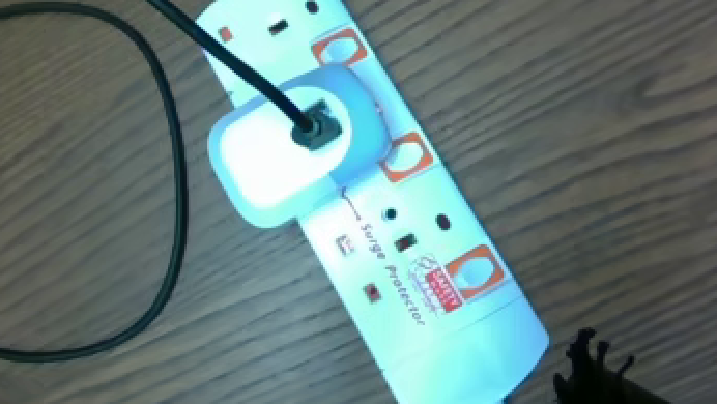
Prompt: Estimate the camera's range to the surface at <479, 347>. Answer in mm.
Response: 281

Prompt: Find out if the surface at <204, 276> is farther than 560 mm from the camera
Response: Nope

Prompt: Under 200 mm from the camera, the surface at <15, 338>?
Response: Nope

